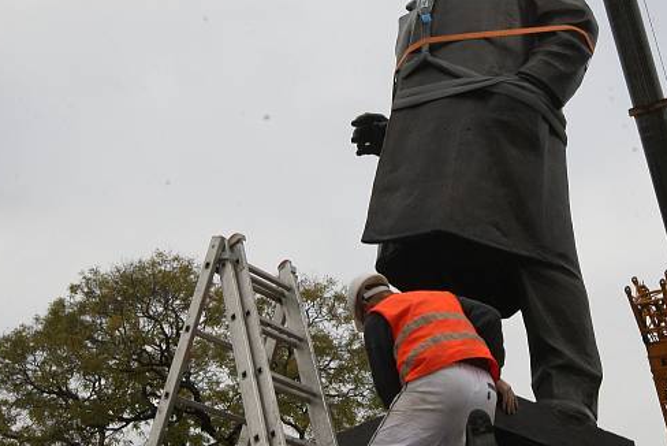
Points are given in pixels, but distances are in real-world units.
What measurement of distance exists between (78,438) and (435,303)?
1659 cm

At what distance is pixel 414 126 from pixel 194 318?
193 centimetres

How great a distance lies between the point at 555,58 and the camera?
5.50m

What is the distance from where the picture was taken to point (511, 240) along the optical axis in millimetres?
5076

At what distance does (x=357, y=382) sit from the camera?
2000 centimetres

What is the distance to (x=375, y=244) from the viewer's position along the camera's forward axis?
206 inches

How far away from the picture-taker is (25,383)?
20442 millimetres

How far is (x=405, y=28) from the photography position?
6063 mm

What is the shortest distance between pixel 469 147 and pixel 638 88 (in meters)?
7.11

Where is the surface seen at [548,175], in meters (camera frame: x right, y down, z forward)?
(1.08, -0.24, 5.42)

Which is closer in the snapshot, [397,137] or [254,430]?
[254,430]

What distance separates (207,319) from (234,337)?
658 inches

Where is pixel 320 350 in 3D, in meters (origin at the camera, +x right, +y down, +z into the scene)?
(-0.24, 2.37, 20.29)

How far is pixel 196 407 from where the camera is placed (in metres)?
4.18

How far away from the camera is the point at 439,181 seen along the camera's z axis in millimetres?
5164

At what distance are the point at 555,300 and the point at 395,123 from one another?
126 cm

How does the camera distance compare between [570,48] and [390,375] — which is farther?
[570,48]

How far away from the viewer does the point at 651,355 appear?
47.1 ft

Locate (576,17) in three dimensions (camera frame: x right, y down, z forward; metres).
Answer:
(1.26, -1.07, 5.65)

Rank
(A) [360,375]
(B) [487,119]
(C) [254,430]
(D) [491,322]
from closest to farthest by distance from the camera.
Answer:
(C) [254,430] < (D) [491,322] < (B) [487,119] < (A) [360,375]

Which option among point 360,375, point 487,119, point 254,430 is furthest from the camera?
point 360,375

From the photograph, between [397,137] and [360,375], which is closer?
[397,137]

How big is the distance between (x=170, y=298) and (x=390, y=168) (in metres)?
15.8
